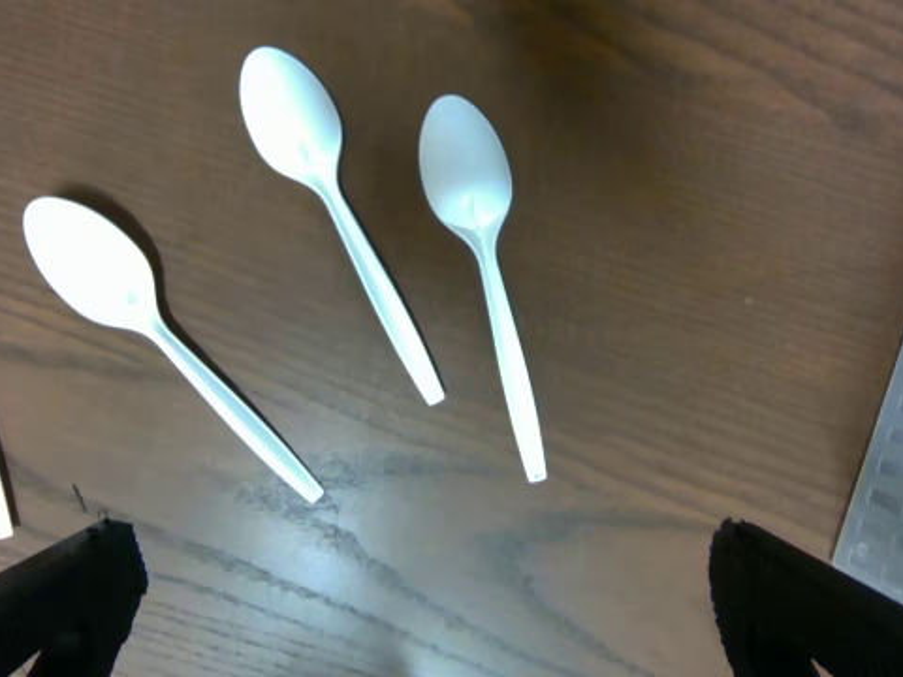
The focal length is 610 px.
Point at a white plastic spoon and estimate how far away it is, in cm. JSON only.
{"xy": [89, 260], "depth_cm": 25.6}
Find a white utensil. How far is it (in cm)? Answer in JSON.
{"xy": [294, 128], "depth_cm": 25.6}
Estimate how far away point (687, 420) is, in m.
0.265
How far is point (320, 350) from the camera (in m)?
0.264
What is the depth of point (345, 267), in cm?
26.2
